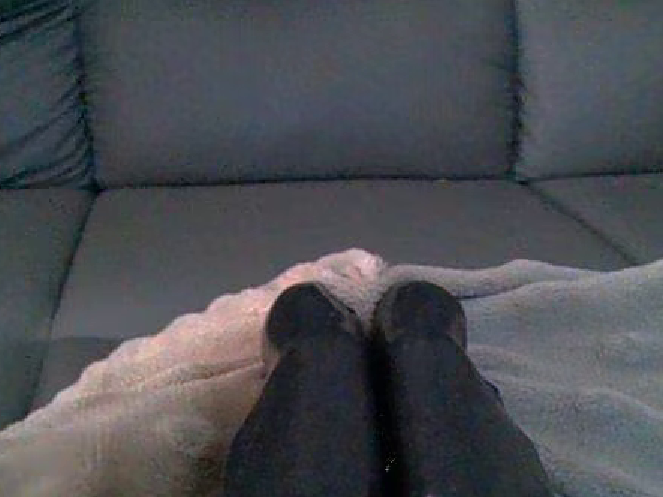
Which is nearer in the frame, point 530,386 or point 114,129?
point 530,386

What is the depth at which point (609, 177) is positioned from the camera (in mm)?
823

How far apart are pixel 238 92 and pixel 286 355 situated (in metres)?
0.685

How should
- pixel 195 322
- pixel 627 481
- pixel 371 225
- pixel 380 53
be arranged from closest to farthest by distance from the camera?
1. pixel 627 481
2. pixel 195 322
3. pixel 371 225
4. pixel 380 53

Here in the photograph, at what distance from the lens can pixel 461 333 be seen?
9.0 cm

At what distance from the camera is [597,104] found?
819 mm

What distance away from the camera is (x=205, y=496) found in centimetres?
7.4

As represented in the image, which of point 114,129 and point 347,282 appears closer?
point 347,282

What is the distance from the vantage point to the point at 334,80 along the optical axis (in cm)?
75.2

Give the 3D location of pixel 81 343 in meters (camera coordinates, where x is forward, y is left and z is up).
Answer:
(0.470, 0.194, -0.074)

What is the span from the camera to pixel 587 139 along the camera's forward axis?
0.823 m

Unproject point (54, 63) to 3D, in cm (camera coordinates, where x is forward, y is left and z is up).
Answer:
(70.8, 31.7, 21.1)

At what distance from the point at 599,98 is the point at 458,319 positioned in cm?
82.6

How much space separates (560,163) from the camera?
2.708 feet

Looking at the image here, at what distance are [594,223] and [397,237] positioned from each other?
24.4 centimetres

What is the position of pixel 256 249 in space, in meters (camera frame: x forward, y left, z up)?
(0.597, 0.072, -0.002)

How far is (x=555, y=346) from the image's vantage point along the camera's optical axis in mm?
114

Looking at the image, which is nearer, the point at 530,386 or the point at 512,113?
the point at 530,386

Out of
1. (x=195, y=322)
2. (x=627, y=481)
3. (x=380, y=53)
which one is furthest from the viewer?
(x=380, y=53)

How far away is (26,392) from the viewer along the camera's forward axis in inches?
16.50

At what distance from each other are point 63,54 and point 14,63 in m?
0.056

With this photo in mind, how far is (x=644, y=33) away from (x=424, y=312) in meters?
0.888

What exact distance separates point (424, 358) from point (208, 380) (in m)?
0.038
